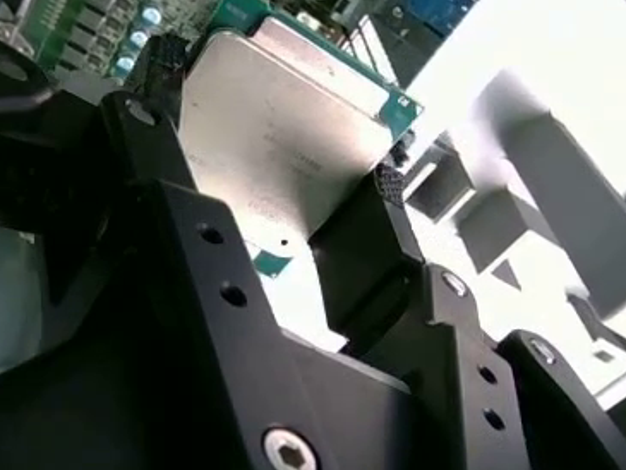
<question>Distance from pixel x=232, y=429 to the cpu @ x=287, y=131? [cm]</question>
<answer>Roughly 9.6 cm.</answer>
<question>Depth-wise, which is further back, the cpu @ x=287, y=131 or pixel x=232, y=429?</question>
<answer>It would be the cpu @ x=287, y=131.</answer>
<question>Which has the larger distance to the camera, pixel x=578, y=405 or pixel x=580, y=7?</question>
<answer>Pixel x=580, y=7 is the farther one.</answer>
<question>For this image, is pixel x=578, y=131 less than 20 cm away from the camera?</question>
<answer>No.</answer>
